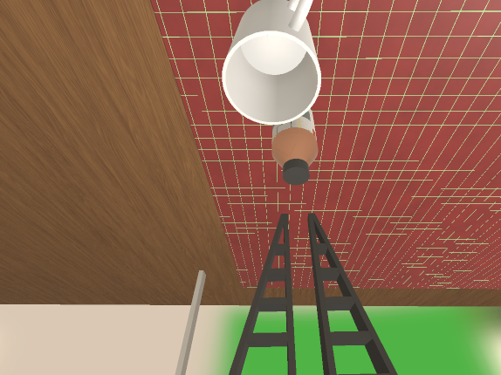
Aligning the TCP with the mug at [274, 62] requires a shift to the left.
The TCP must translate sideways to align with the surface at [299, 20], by 1.1 centimeters right.
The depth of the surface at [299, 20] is 19.4 centimeters.
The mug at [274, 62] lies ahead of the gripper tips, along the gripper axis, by 25.0 centimeters.
